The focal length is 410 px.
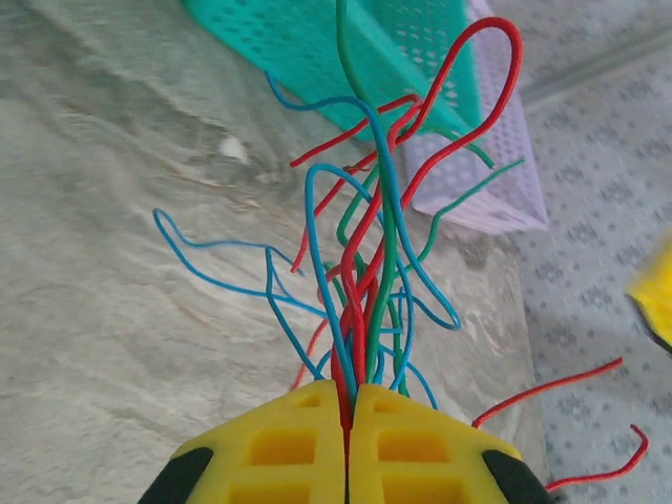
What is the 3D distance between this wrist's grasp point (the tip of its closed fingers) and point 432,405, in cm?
32.8

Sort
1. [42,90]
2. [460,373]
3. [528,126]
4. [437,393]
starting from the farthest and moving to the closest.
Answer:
[528,126]
[460,373]
[437,393]
[42,90]

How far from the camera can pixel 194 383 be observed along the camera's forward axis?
0.704 feet

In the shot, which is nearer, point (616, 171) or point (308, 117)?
point (308, 117)

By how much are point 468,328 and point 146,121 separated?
1.338ft

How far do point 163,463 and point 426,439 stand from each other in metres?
0.172

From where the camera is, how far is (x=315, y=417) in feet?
0.243

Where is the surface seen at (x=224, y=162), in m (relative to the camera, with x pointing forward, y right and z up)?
(0.262, -0.074, 0.058)

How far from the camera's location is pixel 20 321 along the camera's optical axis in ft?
0.536

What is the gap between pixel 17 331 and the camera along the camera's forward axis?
0.162 metres

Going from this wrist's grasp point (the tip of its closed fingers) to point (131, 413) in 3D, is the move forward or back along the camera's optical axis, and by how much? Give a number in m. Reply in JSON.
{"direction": "forward", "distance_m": 0.095}

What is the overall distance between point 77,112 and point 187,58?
0.283 ft

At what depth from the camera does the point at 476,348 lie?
19.69 inches

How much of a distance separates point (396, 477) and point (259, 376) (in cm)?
20.2

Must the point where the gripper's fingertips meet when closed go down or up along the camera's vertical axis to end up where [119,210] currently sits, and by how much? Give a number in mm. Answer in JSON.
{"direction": "up", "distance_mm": 56}

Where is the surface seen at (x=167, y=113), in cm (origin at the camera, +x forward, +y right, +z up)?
(23.7, -10.1, 8.1)

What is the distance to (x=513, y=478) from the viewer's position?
5.6 cm

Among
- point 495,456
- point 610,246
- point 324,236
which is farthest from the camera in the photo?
point 610,246

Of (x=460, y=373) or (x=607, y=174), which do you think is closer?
(x=460, y=373)

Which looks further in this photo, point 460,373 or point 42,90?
point 460,373

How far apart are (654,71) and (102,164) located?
86.8cm

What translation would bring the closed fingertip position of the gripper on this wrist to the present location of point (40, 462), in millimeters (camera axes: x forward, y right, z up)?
(66, -118, -47)

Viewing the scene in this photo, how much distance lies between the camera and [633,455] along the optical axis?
61.0 cm

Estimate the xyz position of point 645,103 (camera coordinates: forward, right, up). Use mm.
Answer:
(701, 524, 257)

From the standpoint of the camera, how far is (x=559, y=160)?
0.775m

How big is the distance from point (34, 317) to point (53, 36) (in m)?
0.135

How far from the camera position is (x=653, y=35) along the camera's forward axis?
69.2 centimetres
